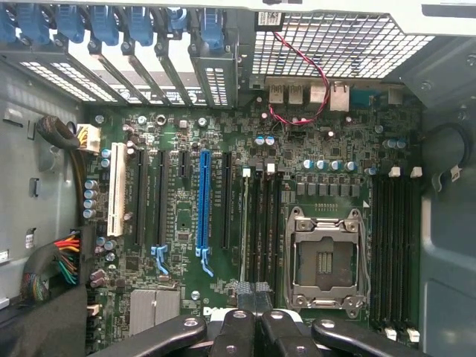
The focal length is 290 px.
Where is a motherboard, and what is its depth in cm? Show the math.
Position in the image: (213, 204)
Edges: (96, 228), (419, 209)
Span in pixels = √((419 − 96)² + (228 − 209)²) = 324 px
Real span ≈ 31.1 cm
Distance from the camera = focal length × real span / span in pixels = 290 × 31.1 / 324 = 27.8 cm
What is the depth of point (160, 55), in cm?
17.9
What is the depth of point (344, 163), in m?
0.28
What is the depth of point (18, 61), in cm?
19.0
